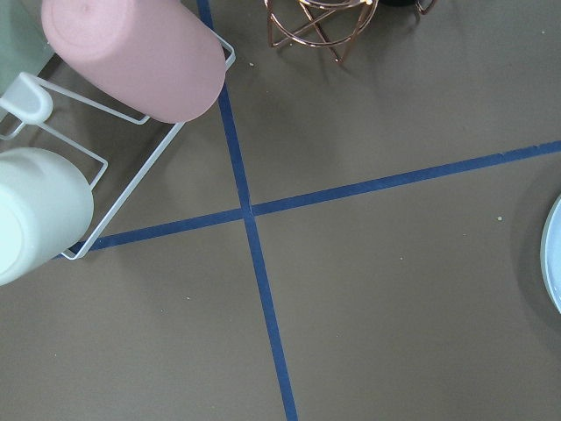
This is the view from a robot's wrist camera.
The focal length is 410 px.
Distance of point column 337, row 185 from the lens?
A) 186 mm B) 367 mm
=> B
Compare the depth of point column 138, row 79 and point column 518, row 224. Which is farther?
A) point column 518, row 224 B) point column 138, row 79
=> A
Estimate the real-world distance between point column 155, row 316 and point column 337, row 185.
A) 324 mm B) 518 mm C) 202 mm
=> C
